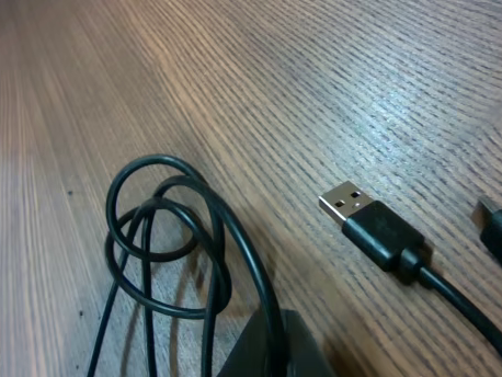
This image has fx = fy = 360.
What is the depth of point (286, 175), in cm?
13.1
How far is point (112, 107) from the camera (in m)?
0.22
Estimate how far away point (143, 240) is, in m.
0.15
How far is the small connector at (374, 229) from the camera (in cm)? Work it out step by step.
Physical span ≈ 1.4 cm
Edges: (359, 247), (391, 210)
Span in the image = √((391 − 359)² + (247 − 210)²) = 49 px
Depth = focal length × physical span / span in the image = 360 × 1.4 / 49 = 10.3 cm
